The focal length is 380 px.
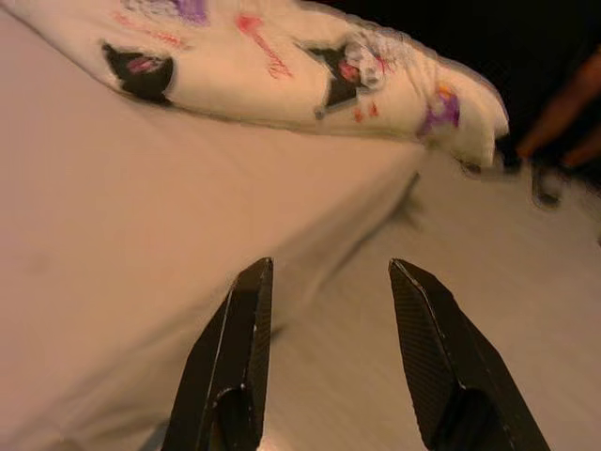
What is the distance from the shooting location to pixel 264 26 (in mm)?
881

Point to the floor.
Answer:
[394, 357]

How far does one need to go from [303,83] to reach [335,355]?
62.9cm

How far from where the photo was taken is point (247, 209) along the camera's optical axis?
1.908 ft

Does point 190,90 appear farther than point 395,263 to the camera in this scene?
Yes

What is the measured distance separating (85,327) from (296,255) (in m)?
0.30

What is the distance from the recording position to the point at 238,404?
0.07 metres

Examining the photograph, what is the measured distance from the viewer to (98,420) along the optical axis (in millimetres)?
388

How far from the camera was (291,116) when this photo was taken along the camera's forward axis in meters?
0.75

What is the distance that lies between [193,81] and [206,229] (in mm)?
293

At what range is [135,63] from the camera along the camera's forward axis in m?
0.66

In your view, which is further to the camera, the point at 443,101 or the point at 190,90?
the point at 443,101

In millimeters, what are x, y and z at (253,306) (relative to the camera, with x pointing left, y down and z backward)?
(11, 20, -86)

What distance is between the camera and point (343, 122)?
792 mm

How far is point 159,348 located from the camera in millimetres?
421

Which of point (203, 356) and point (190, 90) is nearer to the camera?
point (203, 356)

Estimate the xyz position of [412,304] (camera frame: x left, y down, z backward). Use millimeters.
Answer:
(-27, 21, -94)

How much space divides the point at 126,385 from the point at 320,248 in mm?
371
